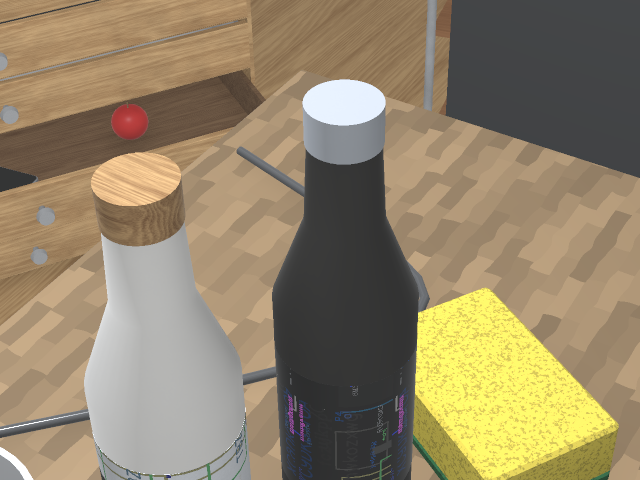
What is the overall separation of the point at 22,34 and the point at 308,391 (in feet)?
4.810

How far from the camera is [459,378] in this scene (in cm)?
61.1

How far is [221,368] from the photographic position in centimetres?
46.4

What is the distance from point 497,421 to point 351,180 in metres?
0.184

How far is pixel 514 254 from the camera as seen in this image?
743 mm

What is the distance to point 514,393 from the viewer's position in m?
0.603

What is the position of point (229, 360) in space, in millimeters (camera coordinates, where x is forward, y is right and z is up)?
(470, -34, -45)

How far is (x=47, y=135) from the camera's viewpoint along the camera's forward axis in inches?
82.63

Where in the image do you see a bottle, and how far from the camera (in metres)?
(345, 304), 0.484 metres

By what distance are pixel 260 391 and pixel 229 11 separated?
55.65 inches

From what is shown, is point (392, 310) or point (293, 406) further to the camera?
point (293, 406)

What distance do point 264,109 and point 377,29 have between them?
1.914m

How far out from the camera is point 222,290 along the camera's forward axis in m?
0.723

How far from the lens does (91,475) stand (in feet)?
2.031

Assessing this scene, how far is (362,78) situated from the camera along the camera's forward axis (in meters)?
2.585

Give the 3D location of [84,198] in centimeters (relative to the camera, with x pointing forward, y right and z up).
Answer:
(190.5, -35.7, 6.3)

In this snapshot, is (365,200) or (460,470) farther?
(460,470)

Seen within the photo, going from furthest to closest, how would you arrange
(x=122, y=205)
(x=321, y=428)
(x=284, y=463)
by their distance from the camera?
(x=284, y=463), (x=321, y=428), (x=122, y=205)
